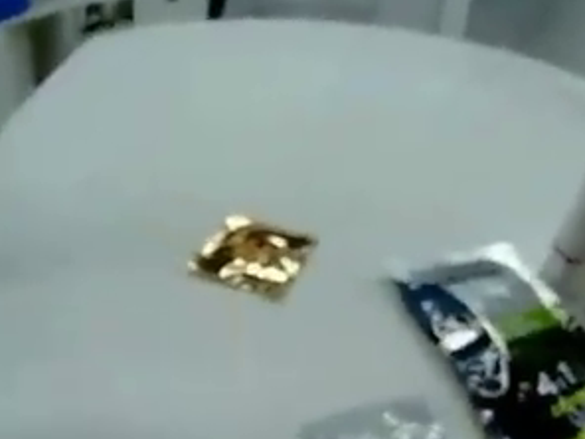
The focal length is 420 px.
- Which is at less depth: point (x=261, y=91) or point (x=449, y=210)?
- Pretty sure it's point (x=449, y=210).
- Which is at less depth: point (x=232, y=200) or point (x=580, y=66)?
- Pretty sure it's point (x=232, y=200).
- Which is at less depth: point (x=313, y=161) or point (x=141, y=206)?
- Pretty sure it's point (x=141, y=206).
